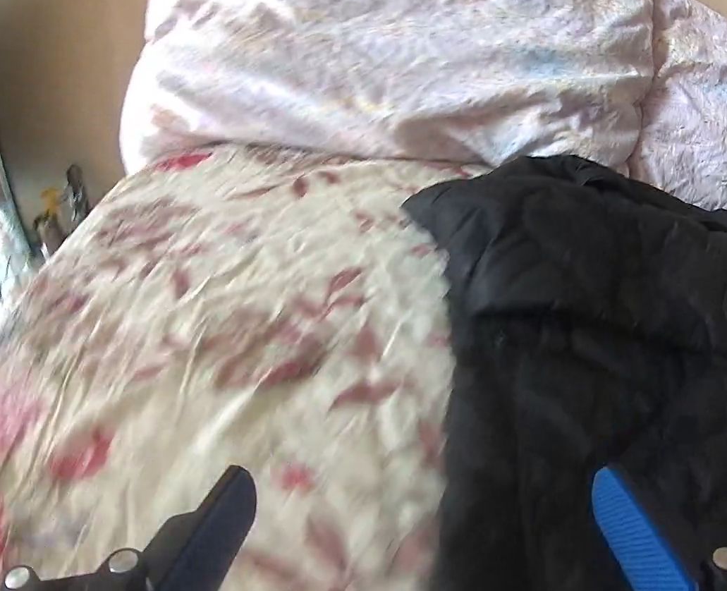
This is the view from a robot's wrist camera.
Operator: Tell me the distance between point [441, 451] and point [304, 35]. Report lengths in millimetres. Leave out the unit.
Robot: 445
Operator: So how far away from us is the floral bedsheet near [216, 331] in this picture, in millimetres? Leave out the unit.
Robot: 257
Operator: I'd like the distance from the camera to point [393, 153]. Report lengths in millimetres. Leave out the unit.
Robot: 439
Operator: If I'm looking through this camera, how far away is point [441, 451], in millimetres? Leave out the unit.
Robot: 204
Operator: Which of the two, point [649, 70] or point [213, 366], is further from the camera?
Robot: point [649, 70]
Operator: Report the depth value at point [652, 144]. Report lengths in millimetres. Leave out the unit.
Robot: 414
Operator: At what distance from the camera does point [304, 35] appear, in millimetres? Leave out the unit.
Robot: 422
